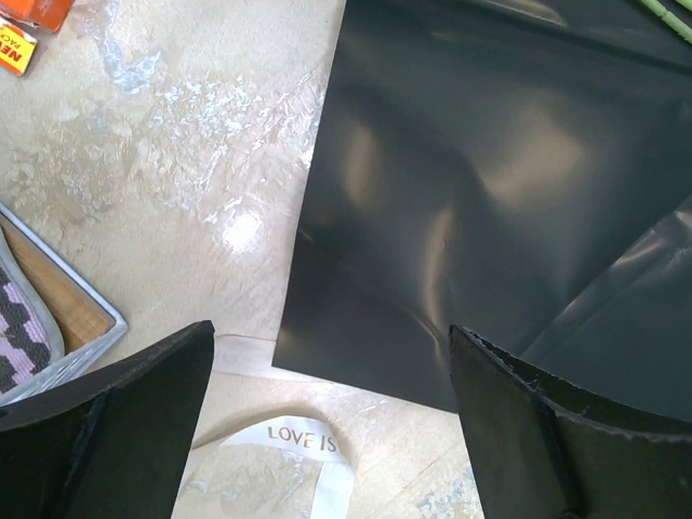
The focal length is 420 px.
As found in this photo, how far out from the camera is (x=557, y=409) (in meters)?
0.076

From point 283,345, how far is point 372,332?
0.059 meters

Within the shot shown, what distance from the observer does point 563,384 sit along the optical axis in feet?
0.301

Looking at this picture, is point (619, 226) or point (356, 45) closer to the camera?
point (356, 45)

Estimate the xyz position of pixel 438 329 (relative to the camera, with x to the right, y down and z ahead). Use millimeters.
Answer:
(57, 45, 284)

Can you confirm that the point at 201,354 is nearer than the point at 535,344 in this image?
Yes

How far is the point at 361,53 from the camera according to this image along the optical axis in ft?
0.841

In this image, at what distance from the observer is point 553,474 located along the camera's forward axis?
0.239 ft

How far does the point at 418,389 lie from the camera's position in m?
0.290

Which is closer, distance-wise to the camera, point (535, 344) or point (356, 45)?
point (356, 45)

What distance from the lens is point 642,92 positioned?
271 mm

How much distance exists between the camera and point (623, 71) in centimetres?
26.9

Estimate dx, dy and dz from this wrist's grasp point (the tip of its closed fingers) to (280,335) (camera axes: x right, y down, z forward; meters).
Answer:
(-0.039, 0.023, 0.128)

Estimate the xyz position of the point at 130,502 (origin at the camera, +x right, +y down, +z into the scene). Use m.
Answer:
(-0.049, 0.053, 0.092)

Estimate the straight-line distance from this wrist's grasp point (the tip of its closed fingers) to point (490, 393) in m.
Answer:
0.062

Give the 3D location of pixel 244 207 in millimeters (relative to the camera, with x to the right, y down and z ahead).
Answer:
(-68, -35, 266)

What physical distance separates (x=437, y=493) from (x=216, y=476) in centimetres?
15.9

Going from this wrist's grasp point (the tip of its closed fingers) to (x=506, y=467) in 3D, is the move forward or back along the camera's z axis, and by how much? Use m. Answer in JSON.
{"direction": "back", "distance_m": 0.054}

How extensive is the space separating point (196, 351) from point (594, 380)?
27.7cm

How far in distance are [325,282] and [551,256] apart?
6.02 inches

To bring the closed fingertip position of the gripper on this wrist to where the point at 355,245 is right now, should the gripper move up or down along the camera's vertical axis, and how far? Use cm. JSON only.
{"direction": "up", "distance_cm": 3.5}

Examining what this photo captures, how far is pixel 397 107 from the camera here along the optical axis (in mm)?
263

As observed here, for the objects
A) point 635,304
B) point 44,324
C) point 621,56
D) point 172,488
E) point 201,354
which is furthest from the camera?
point 635,304

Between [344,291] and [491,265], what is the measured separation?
0.325ft

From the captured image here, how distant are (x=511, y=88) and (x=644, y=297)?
17.0 cm

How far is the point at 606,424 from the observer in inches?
2.55

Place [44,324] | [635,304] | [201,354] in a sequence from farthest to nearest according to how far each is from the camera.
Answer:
[635,304], [44,324], [201,354]
